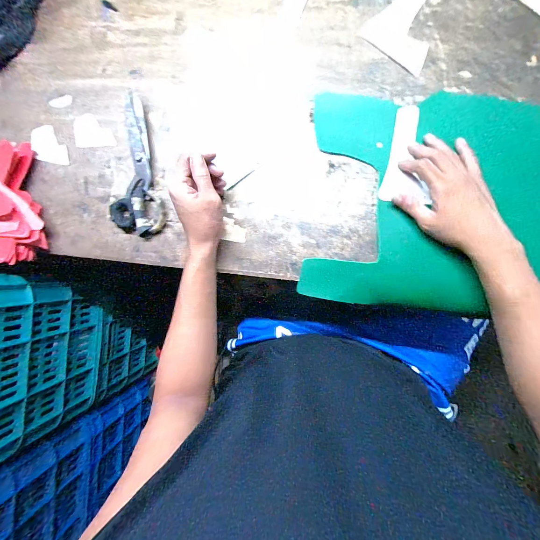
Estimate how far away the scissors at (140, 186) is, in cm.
43.7
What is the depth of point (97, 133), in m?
0.452
